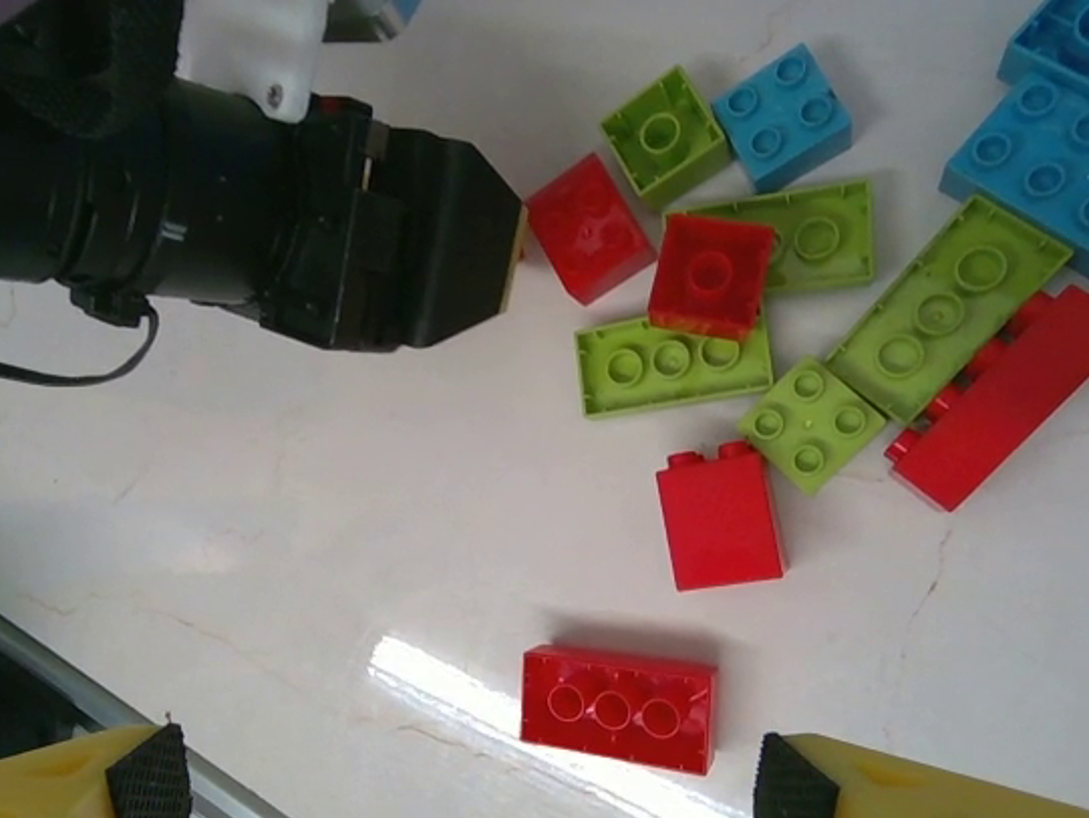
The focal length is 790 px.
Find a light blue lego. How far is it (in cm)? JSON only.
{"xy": [784, 121], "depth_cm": 24.7}
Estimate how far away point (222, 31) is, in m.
0.203
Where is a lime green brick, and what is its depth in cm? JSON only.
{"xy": [991, 260], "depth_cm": 23.0}
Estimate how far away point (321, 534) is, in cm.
34.1
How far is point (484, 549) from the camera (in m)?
0.308
